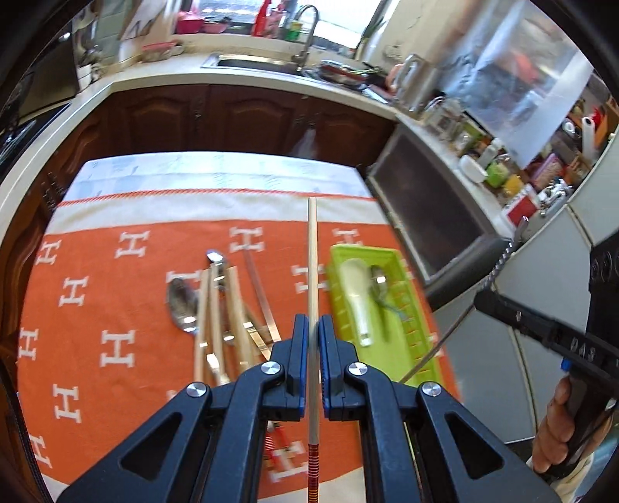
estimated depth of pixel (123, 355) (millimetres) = 194
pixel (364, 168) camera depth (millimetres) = 1039
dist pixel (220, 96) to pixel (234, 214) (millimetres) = 545
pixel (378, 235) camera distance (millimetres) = 445
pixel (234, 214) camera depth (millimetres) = 357
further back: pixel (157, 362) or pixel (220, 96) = pixel (220, 96)
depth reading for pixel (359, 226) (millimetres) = 438
